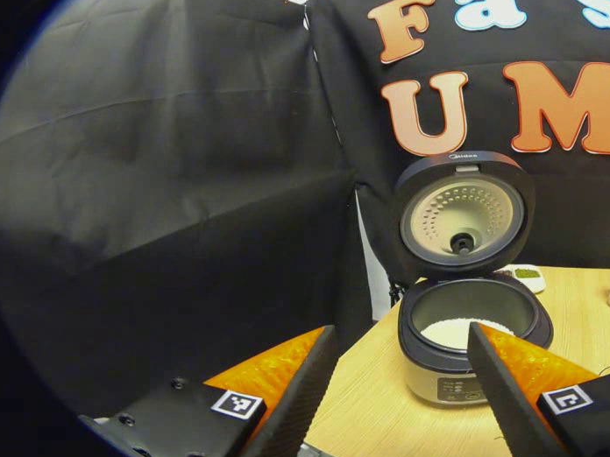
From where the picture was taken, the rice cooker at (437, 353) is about 303mm away.
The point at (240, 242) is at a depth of 802mm.
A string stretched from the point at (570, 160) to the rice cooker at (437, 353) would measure 668mm.
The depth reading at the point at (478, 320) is 431mm.
